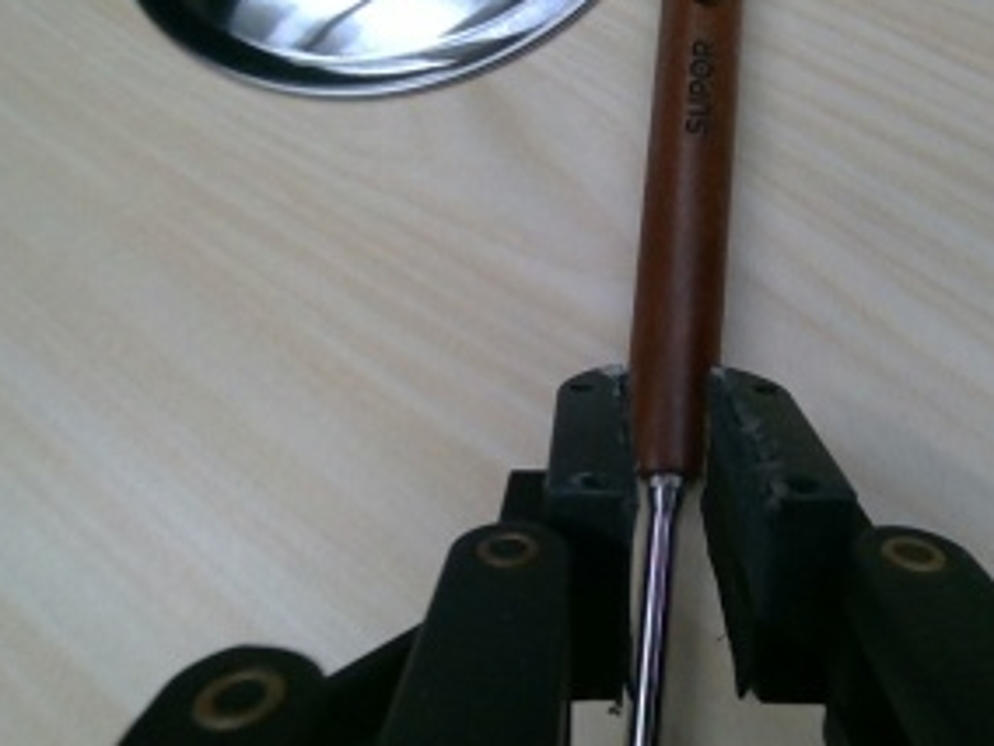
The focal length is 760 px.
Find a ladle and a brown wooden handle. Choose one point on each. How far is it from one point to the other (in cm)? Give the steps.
Ladle: pixel (320, 22), depth ≈ 18.3 cm
Brown wooden handle: pixel (691, 134), depth ≈ 15.3 cm
Offset in the image plane ≈ 9.3 cm
Depth offset = 18.3 - 15.3 = 3.0 cm
Straight-line distance = √(offset in the image plane² + depth offset²) = √(9.3² + 3.0²) = 9.8 cm
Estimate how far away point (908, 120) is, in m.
0.165
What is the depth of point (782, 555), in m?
0.073
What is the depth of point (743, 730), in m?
0.139
